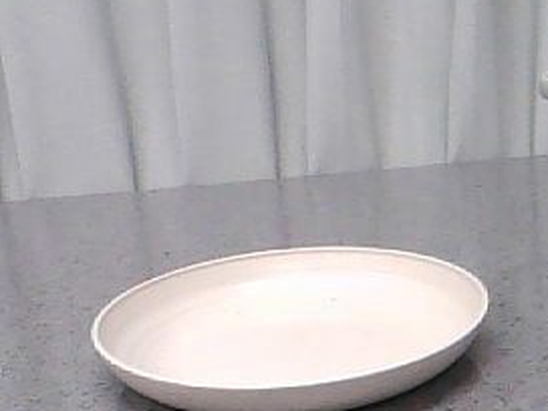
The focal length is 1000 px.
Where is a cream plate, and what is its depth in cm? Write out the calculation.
Location: (301, 331)
Edges: (97, 350), (484, 315)
Size in pixels = sqrt((484 - 97)^2 + (350 - 315)^2) = 389 px
Real size: about 18.4 cm
Depth = focal length * real size / size in pixels = 1000 * 18.4 / 389 = 47.3 cm
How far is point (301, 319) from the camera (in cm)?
53.9
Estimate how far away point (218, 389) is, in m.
0.410
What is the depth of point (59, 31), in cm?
85.4
